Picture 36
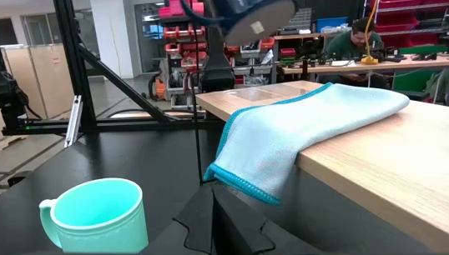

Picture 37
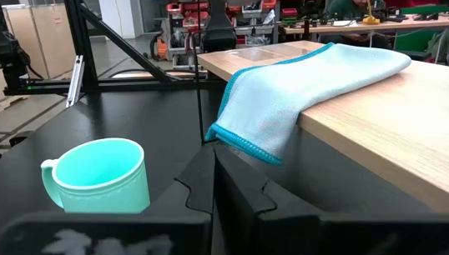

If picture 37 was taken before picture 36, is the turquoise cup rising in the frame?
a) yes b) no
b

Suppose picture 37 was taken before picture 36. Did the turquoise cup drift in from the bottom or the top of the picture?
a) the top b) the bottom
a

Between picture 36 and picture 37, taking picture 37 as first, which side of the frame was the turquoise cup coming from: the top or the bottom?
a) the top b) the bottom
a

